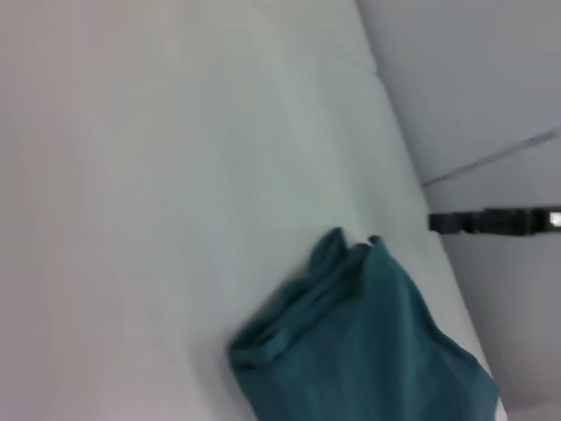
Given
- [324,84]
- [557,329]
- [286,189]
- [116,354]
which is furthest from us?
[557,329]

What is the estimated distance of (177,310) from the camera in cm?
32.2

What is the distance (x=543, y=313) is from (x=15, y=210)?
0.774 meters

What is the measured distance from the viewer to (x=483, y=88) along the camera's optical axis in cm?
82.8

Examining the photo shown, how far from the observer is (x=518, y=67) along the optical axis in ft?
2.625

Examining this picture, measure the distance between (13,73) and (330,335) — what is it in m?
0.271

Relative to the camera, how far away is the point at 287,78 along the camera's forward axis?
0.593 m

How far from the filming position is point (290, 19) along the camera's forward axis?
66.4 centimetres

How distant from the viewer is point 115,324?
0.282 m

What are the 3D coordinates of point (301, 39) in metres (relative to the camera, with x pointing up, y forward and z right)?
(0.220, 0.673, 0.034)

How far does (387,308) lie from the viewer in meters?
0.451

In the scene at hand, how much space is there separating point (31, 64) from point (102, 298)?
0.137 meters

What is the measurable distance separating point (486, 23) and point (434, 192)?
10.58 inches

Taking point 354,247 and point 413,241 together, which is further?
point 413,241

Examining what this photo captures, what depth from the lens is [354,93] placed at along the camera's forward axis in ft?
2.537

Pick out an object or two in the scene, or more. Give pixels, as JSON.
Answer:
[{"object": "shirt", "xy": [359, 352]}]

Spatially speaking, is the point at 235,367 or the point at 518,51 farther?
the point at 518,51

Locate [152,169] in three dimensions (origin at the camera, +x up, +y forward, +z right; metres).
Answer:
(0.029, 0.352, -0.080)
